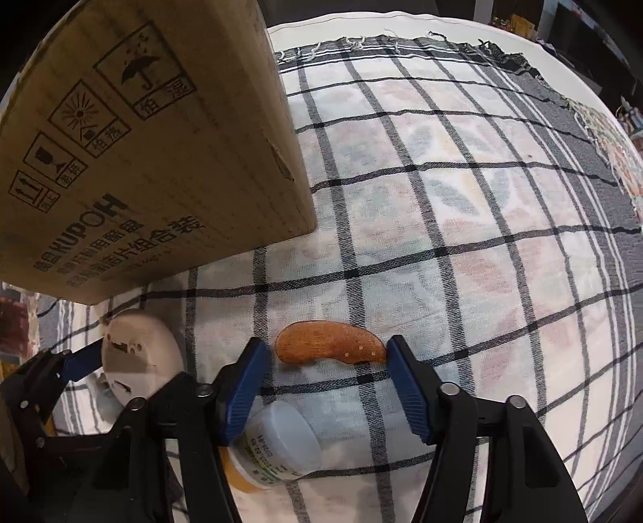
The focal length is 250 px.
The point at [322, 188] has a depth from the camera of 0.15 meters.
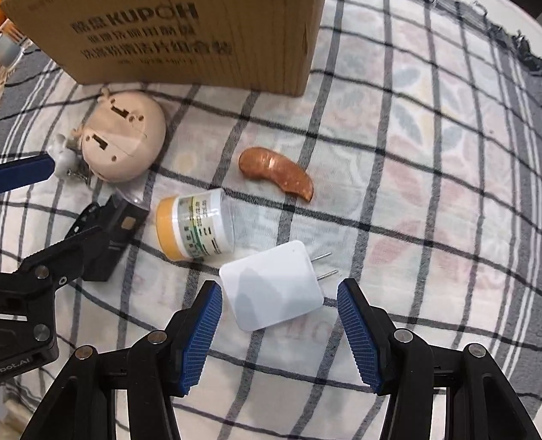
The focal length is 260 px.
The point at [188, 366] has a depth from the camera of 0.07 meters.
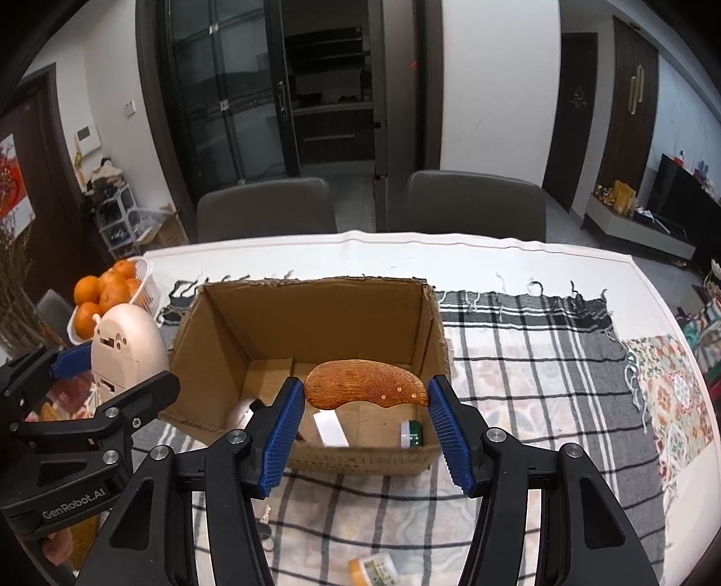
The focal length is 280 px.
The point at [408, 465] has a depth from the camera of 0.19 meters.
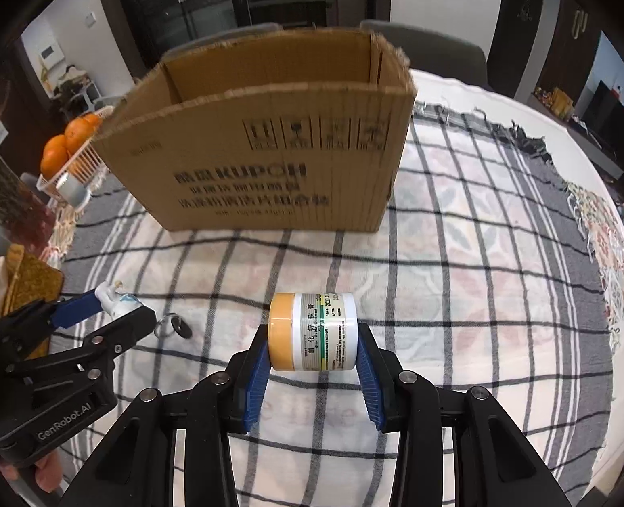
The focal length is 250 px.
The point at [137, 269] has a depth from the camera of 0.24 meters.
